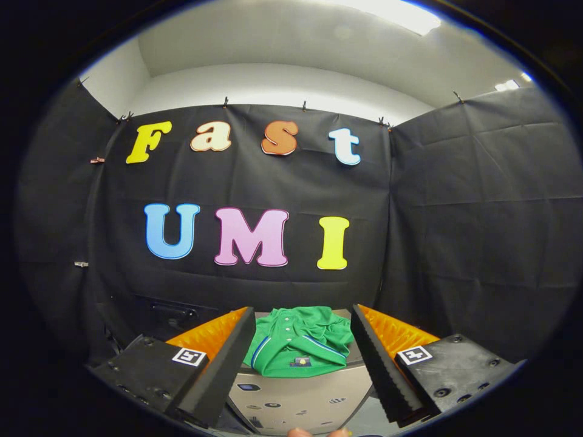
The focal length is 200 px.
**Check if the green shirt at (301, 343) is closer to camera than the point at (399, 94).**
yes

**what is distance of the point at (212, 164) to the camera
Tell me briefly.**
The range from the camera to the point at (212, 164) is 95.8 cm.

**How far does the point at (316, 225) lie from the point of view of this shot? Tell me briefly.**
From the lens, the point at (316, 225) is about 97.1 cm away.

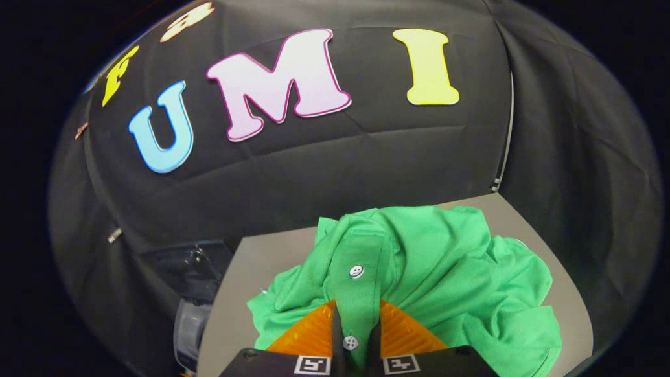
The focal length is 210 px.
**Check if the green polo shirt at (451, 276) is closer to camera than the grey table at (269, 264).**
yes

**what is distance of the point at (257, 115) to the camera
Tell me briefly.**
The range from the camera to the point at (257, 115) is 53.6 cm.

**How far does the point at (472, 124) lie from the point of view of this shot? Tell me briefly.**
From the lens, the point at (472, 124) is about 51.6 cm away.

